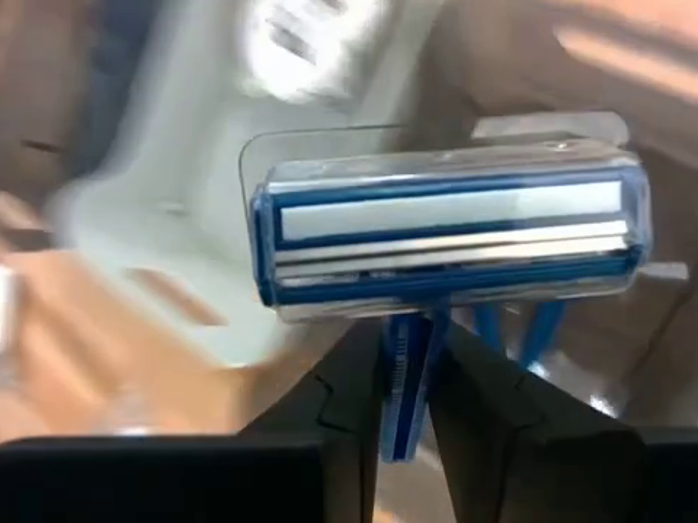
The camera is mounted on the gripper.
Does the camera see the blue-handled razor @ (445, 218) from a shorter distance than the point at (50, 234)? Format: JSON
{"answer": true}
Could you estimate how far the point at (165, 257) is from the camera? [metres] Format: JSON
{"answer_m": 0.260}
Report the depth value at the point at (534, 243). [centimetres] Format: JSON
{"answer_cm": 7.5}
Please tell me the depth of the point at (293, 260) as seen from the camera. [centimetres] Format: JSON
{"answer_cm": 7.5}
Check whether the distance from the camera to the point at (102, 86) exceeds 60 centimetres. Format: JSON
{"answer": false}
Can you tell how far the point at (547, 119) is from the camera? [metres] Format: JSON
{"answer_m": 0.215}
